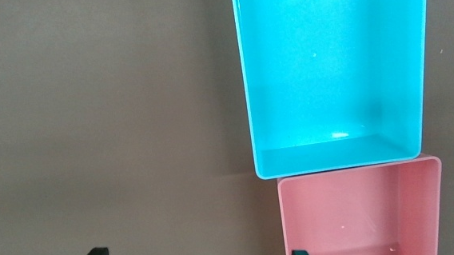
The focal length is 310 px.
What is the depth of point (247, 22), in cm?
49.2
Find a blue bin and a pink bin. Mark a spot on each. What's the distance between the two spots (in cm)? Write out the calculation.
Blue bin: at (330, 22), depth ≈ 49.0 cm
Pink bin: at (364, 222), depth ≈ 59.1 cm
Difference across the image ≈ 35.8 cm
Depth difference = 59.1 - 49.0 = 10.1 cm
Straight-line distance = √(difference across the image² + depth difference²) = √(35.8² + 10.1²) = 37.2 cm
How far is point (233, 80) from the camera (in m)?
0.52
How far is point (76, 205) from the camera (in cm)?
59.5
